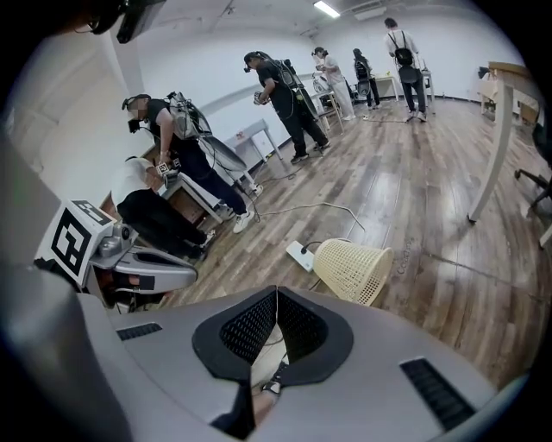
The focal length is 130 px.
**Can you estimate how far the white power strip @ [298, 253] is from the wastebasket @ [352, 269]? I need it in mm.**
~406 millimeters

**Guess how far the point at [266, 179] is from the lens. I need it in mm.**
~1835 millimeters

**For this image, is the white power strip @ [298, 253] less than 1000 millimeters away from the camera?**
Yes

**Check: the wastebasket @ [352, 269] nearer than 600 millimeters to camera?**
Yes

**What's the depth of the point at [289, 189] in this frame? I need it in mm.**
~1345 millimeters

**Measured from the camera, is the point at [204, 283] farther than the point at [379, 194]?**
Yes

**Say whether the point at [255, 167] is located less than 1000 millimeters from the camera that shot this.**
No

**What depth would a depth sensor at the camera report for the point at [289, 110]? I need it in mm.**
~1312 millimeters

